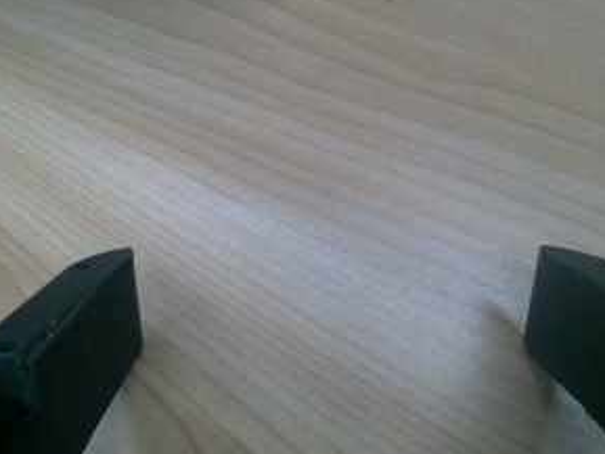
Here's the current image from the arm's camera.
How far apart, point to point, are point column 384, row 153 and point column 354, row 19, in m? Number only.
0.07

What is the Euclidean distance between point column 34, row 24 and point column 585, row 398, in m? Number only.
0.21

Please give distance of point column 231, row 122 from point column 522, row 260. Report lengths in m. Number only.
0.10

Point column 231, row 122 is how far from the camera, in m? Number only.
0.15

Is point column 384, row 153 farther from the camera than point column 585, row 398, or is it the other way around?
point column 384, row 153

